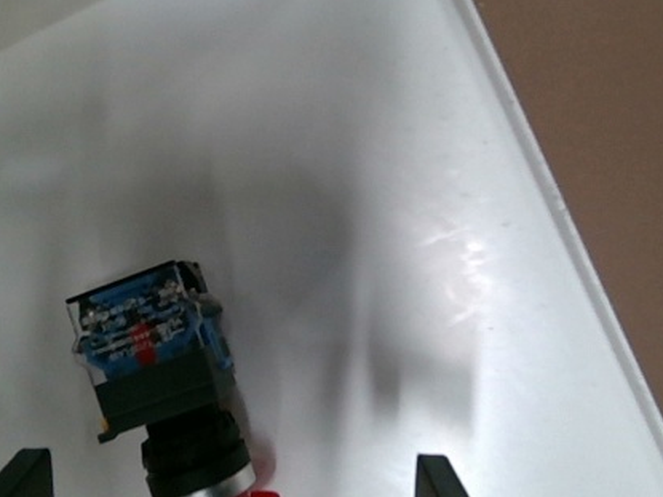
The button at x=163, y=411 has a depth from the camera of 161 mm.
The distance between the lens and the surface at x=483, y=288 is 189 mm.
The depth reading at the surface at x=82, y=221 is 191 mm.
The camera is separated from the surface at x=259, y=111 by 190 mm.
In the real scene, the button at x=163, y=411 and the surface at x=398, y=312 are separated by 74 mm, point to point.
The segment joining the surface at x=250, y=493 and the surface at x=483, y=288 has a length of 91 mm.
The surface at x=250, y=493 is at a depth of 175 mm.
